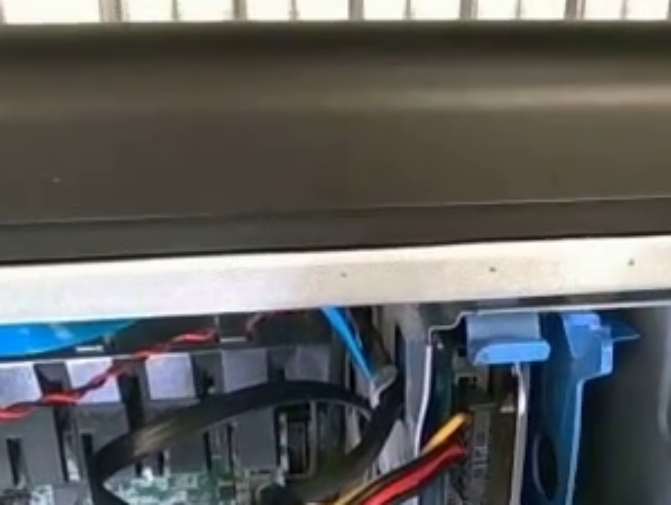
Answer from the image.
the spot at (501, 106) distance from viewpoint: 16 cm.
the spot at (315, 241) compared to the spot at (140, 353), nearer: The spot at (315, 241).
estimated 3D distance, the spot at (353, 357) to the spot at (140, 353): 6 cm.
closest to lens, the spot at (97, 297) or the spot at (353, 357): The spot at (97, 297).
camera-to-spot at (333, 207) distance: 16 cm.
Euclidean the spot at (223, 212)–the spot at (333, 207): 2 cm.
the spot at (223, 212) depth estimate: 16 cm.
